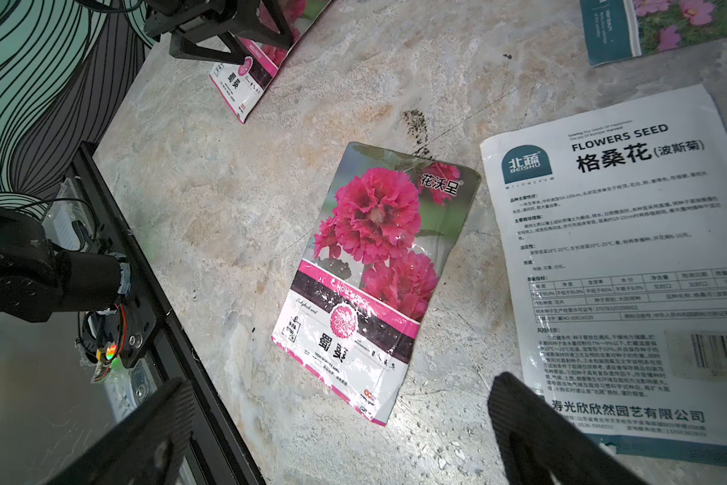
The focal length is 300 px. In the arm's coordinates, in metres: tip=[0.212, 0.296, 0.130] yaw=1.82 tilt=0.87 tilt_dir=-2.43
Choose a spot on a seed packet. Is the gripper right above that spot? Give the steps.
Seed packet: at (396, 206)
Where the gripper would land: (422, 351)
Offset right in the picture: about -0.012 m
Offset up in the picture: about 0.095 m
Picture right, in the arm's axes = (cos(yaw), sin(yaw)) = (cos(1.82), sin(1.82)) = (-0.247, 0.969)
Picture up, in the arm's axes = (-sin(yaw), cos(yaw)) = (-0.969, -0.247)
Move = offset right * picture right + offset up * picture up = -0.012 * (-0.247, 0.969) + 0.095 * (-0.969, -0.247) = (-0.089, -0.035) m
New position = tip + move = (0.212, 0.296) + (-0.089, -0.035) = (0.123, 0.261) m
Length of the move = sqrt((-0.089)^2 + (-0.035)^2) = 0.096 m
Lined up (within 0.02 m)? 0.096 >= 0.02, so no
